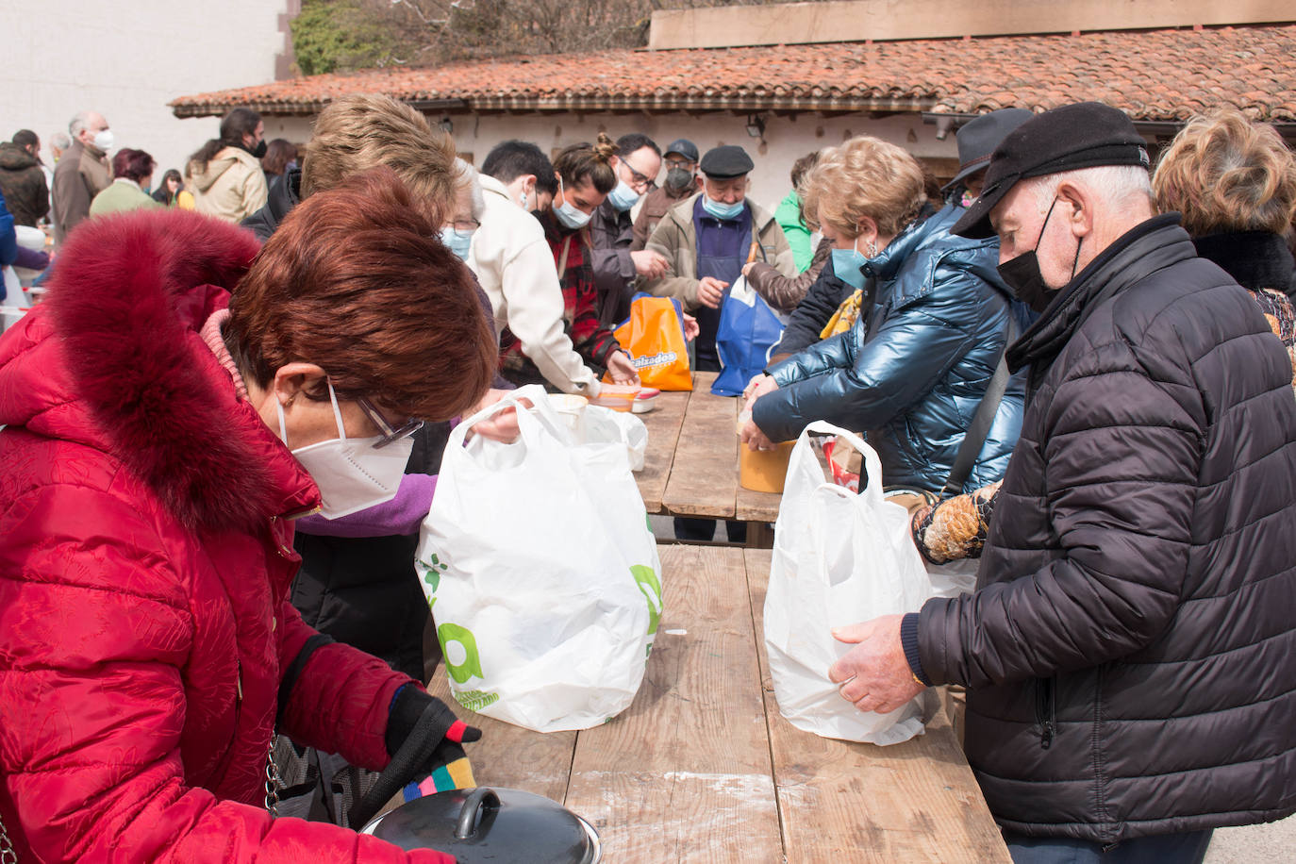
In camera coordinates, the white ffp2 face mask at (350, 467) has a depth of 1.4 m.
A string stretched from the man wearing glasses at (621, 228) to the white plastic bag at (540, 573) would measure 2.8 m.
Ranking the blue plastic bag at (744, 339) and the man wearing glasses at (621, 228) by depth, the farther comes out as the man wearing glasses.
